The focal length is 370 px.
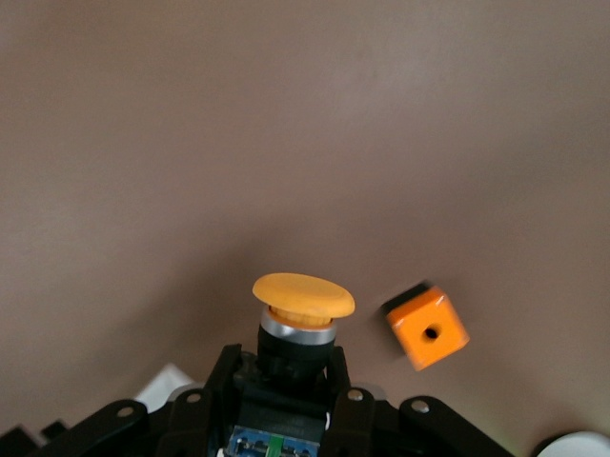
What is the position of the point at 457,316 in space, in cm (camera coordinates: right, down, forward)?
(22.0, 12.7, 53.7)

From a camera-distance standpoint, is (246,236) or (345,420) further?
(246,236)

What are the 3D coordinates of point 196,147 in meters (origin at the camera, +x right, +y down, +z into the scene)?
(-0.142, -0.107, 0.472)

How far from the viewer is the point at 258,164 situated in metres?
0.481

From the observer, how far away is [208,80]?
457 millimetres

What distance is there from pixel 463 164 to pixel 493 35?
0.162 meters

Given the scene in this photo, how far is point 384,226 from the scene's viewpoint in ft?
1.655

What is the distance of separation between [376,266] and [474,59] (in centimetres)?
29.6

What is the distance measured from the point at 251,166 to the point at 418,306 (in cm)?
28.2

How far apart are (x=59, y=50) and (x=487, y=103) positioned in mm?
538

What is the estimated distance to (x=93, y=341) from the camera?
1.697 ft

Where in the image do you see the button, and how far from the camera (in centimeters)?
(300, 319), 13.2 centimeters

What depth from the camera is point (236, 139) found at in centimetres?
47.3

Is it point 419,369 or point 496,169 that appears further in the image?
point 419,369

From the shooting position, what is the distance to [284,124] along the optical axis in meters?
0.472

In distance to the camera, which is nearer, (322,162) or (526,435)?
(322,162)

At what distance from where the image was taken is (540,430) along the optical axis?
0.585 metres

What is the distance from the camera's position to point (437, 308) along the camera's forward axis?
1.528 ft

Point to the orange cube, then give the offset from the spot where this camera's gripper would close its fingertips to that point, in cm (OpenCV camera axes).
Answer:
(428,328), offset (17.0, 7.0, 31.9)
